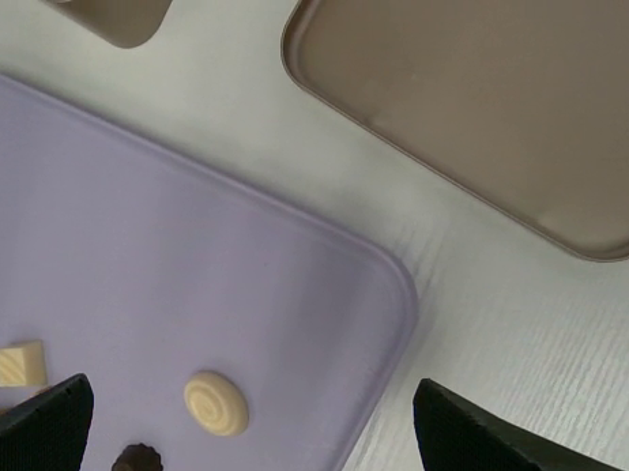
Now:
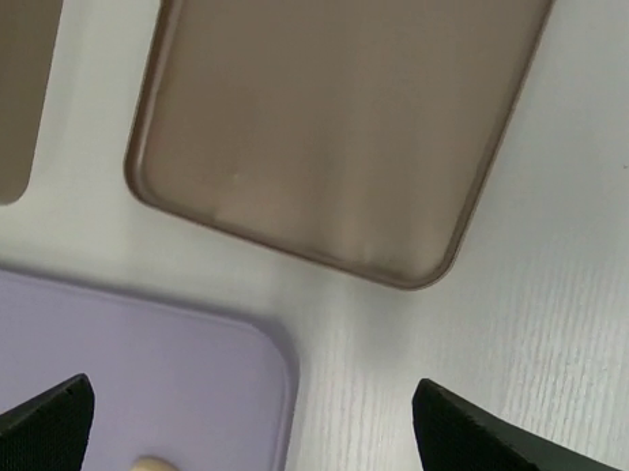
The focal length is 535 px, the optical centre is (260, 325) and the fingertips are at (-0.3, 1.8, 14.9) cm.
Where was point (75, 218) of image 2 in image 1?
[205, 80]
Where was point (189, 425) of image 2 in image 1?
[271, 349]
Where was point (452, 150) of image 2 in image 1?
out of view
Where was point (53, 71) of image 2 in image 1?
out of view
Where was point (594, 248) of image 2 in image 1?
out of view
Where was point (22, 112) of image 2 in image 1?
out of view
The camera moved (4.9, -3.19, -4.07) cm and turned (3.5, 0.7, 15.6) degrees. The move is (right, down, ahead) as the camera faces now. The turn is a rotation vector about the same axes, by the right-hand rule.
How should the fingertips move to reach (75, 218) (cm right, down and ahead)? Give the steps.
Same point in image 1: (205, 80)
Lens distortion: small
Corrected for the turn = (205, 80) rotated by (-3.5, -0.7, -15.6) degrees = (142, 142)
Disparity in y = 142 - 218 = -76 px
Pixels from centre = 142 - 325 = -183 px
Depth = (focal length * move down - pixels from centre * move ahead) / disparity = (535 * (-3.19) - (-183) * (-4.07)) / (-76) = (-1706.65 - 744.81) / (-76) = -2451.46 / (-76) = 32.3 cm
Right of the camera = (x - centre x) * depth / focal length = (75 - 260) * 32.3 / 535 = -11.2 cm
Down from the camera = (y - centre y) * depth / focal length = (218 - 325) * 32.3 / 535 = -6.5 cm
From the fingertips = (right, down, depth) - fingertips = (-11.2, -6.5, 32.3) - (-0.3, 1.8, 14.9) = (-10.9, -8.3, 17.4) cm
Between the fingers? no
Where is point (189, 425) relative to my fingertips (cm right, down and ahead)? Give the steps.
Same point in image 1: (271, 349)
Lens distortion: small
Corrected for the turn = (271, 349) rotated by (-3.5, -0.7, -15.6) degrees = (275, 378)
Disparity in x = 275 - 189 = 86 px
Pixels from centre = 275 - 260 = 15 px
Depth = (focal length * move right - pixels from centre * move ahead) / disparity = (535 * 4.9 - 15 * (-4.07)) / 86 = (2621.5 - (-61.05)) / 86 = 2682.55 / 86 = 31.2 cm
Right of the camera = (x - centre x) * depth / focal length = (189 - 260) * 31.2 / 535 = -4.1 cm
Down from the camera = (y - centre y) * depth / focal length = (425 - 325) * 31.2 / 535 = 5.8 cm
From the fingertips = (right, down, depth) - fingertips = (-4.1, 5.8, 31.2) - (-0.3, 1.8, 14.9) = (-3.8, 4.0, 16.3) cm
Between the fingers? no
